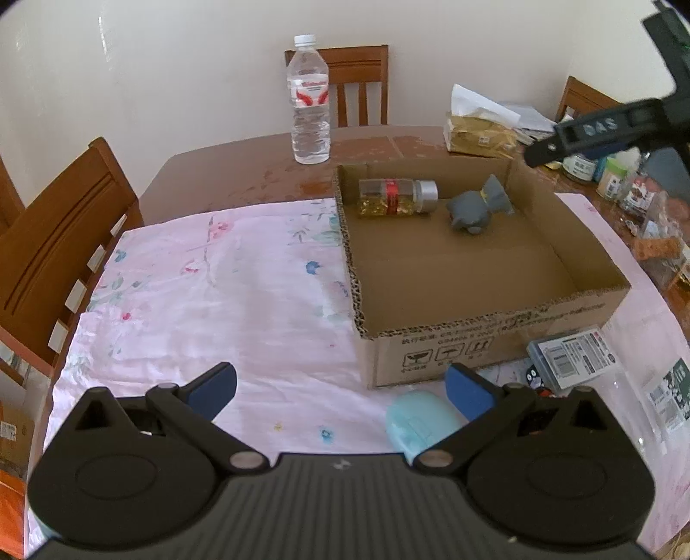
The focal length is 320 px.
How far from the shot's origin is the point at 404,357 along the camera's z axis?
208 millimetres

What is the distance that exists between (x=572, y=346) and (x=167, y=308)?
0.386m

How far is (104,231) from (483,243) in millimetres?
583

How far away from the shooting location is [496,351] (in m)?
0.225

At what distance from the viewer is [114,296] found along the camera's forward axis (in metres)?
0.317

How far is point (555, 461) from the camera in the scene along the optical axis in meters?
0.051

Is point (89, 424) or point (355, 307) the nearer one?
point (89, 424)

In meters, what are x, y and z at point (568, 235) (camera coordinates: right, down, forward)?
(0.248, -0.059, 0.284)

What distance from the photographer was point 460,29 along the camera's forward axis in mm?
904

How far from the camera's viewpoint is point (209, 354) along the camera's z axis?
0.869 ft

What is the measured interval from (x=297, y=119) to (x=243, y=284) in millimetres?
294

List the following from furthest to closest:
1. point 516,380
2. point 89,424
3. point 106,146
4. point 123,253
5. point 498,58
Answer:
point 498,58 → point 106,146 → point 123,253 → point 516,380 → point 89,424

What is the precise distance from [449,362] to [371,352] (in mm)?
70

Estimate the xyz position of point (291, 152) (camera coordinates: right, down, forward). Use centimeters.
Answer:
(-9.2, -25.0, 54.4)

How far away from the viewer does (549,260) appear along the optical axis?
305 mm

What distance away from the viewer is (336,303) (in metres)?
0.302

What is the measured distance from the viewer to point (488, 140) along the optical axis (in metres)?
0.491

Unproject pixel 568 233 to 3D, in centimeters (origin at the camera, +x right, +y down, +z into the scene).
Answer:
(24.7, -6.1, 28.3)

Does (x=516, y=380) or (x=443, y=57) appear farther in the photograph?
(x=443, y=57)

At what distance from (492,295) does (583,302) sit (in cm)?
9.6

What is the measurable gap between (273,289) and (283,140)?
1.340ft

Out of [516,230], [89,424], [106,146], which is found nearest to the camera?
[89,424]
